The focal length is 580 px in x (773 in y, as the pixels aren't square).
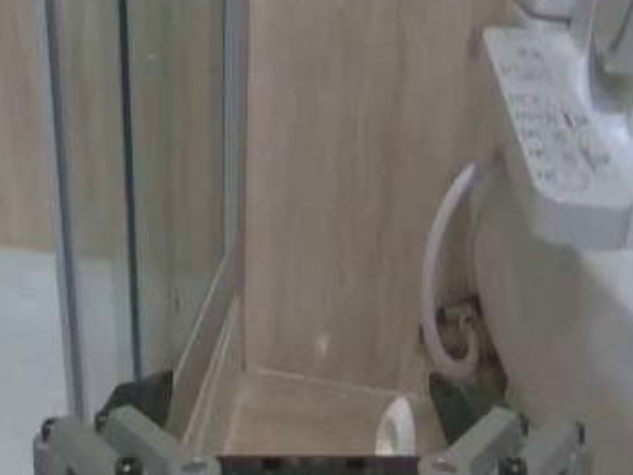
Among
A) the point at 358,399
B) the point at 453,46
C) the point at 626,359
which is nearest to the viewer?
the point at 626,359

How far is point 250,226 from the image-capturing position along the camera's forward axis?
0.937m

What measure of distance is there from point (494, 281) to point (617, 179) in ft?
0.977

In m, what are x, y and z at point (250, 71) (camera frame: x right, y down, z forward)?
(-0.105, -0.194, 0.881)

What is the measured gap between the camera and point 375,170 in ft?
2.993

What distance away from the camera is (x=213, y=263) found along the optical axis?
892 mm

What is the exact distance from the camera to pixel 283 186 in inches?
36.25

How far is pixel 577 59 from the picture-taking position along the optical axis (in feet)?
1.902

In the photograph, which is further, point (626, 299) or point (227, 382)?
point (227, 382)

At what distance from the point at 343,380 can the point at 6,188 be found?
628 mm

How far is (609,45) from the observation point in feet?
1.732

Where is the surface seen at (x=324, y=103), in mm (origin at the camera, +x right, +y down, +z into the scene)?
(10, -158, 891)

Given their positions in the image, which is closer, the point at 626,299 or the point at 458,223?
the point at 626,299

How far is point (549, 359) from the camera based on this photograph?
57.0cm

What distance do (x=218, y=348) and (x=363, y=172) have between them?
306mm

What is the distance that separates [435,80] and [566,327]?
16.64 inches

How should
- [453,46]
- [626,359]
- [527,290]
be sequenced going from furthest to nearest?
[453,46] → [527,290] → [626,359]

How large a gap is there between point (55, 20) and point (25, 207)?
0.631 meters

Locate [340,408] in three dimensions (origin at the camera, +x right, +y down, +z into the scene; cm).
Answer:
(3.6, 20.7, 94.1)

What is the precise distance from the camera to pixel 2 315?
0.869 m

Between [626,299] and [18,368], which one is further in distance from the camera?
[18,368]

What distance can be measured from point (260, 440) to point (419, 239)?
1.138 feet

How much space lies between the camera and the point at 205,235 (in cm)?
87.0
